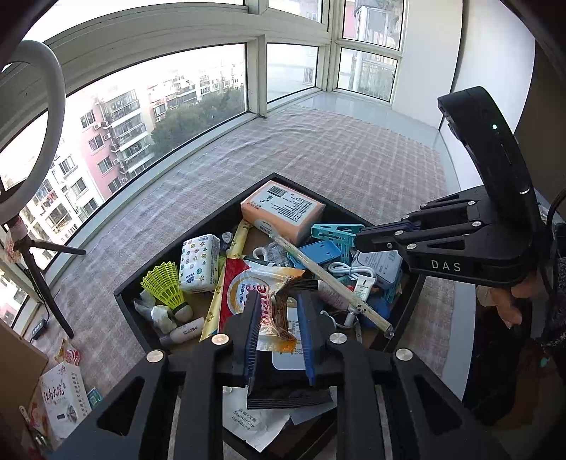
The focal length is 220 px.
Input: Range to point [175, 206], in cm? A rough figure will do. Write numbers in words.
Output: forty-one centimetres
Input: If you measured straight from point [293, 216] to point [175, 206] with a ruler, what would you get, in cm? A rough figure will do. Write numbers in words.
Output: twenty-five centimetres
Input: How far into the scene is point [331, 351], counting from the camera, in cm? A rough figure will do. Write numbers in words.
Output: seven centimetres
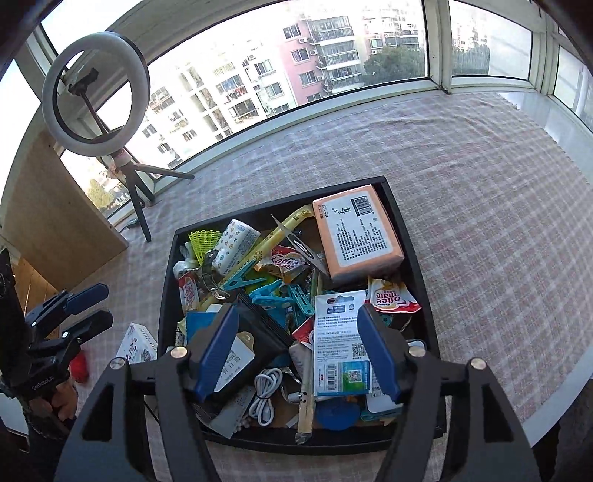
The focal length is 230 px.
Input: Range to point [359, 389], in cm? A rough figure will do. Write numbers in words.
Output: seventeen centimetres
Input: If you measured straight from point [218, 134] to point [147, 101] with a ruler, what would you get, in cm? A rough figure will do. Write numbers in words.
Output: twenty-five centimetres
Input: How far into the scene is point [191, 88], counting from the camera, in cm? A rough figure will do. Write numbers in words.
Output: thirty-seven centimetres
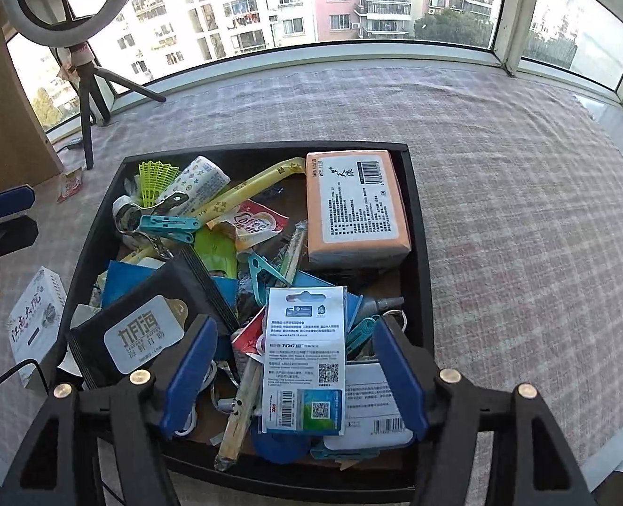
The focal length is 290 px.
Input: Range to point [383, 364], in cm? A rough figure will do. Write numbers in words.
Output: ten centimetres
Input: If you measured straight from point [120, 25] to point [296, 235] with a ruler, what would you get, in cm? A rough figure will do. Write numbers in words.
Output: fifty-two centimetres
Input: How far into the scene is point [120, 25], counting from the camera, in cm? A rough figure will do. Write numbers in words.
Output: thirty-one centimetres
